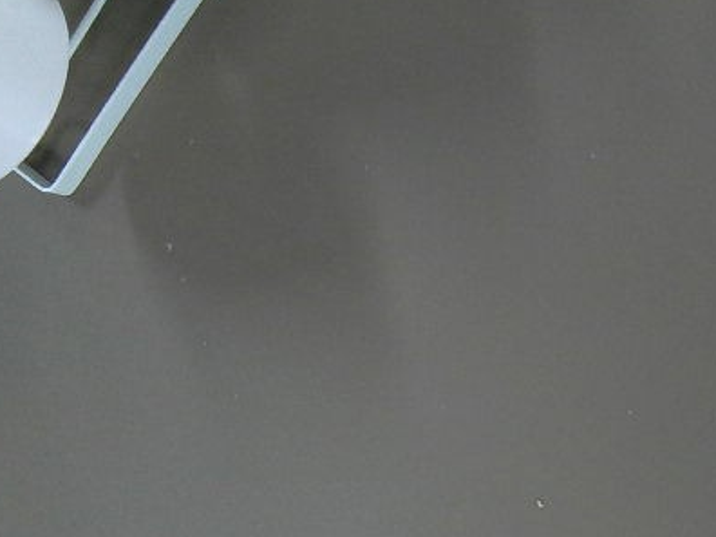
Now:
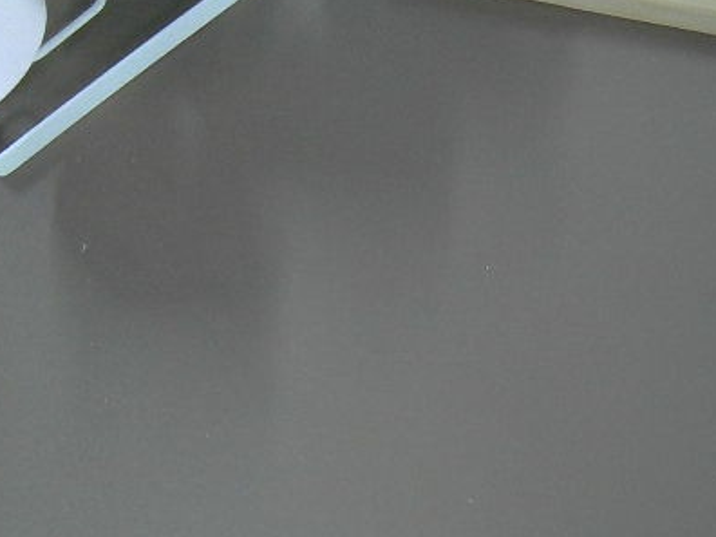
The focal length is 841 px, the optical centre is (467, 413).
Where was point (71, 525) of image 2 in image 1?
[236, 524]
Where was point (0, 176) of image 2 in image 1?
[66, 195]
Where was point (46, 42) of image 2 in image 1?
[72, 41]
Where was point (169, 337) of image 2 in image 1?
[278, 316]
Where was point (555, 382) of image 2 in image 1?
[692, 264]
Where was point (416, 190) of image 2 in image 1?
[493, 91]
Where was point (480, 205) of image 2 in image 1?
[566, 88]
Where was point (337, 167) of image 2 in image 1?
[401, 88]
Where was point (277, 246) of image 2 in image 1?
[361, 193]
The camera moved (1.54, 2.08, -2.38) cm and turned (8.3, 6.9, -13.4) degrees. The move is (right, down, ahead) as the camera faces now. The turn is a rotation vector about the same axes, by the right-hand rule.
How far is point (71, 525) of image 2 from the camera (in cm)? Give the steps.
In image 1: (236, 524)
Lens distortion: small
Without the rotation = (236, 524) rotated by (-8.3, -6.9, 13.4) degrees = (80, 584)
Shift in y = 584 - 525 = 59 px
Pixels from centre = 584 - 413 = 171 px
Depth = (focal length * move down - pixels from centre * move ahead) / shift = (841 * 2.08 - 171 * (-2.38)) / 59 = (1749.28 - (-406.98)) / 59 = 2156.26 / 59 = 36.5 cm
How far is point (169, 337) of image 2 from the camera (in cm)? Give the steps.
In image 1: (278, 316)
Lens distortion: small
Without the rotation = (278, 316) rotated by (-8.3, -6.9, 13.4) degrees = (186, 382)
Shift in y = 382 - 337 = 45 px
Pixels from centre = 382 - 413 = -31 px
Depth = (focal length * move down - pixels from centre * move ahead) / shift = (841 * 2.08 - (-31) * (-2.38)) / 45 = (1749.28 - 73.78) / 45 = 1675.5 / 45 = 37.2 cm
